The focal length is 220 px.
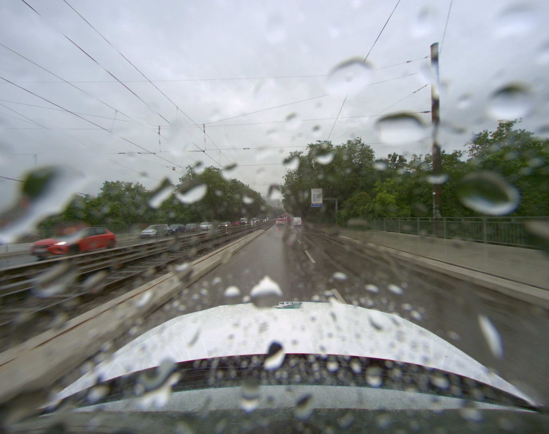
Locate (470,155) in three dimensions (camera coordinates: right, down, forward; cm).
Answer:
(2428, -754, 2701)

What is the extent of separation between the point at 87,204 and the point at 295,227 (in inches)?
1156

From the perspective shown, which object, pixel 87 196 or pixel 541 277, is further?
pixel 87 196

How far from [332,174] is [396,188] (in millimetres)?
14120

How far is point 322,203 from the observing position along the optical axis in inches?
1504

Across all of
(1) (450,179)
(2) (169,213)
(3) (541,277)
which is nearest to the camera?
(3) (541,277)

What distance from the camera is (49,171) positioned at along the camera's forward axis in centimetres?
3728

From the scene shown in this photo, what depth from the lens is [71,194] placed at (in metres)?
31.5

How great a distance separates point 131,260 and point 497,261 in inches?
445

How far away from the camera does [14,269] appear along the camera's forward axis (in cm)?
717

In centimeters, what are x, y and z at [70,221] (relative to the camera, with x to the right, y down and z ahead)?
(-2580, 57, 2930)

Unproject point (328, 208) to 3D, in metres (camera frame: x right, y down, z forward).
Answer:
(9.88, -1.46, 40.63)

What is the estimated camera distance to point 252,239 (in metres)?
16.0

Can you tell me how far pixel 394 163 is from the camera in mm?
38534

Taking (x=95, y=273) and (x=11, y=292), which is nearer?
(x=11, y=292)

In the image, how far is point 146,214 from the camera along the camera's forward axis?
75464 mm

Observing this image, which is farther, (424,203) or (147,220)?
(147,220)

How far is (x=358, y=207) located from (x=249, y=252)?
20.6 metres

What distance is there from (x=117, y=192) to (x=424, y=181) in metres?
79.7

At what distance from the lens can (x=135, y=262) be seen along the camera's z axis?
25.8 ft

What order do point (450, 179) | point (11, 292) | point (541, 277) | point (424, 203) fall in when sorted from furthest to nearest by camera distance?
point (424, 203) → point (450, 179) → point (11, 292) → point (541, 277)

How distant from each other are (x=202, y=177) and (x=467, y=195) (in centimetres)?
5063

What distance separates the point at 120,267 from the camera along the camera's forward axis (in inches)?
281
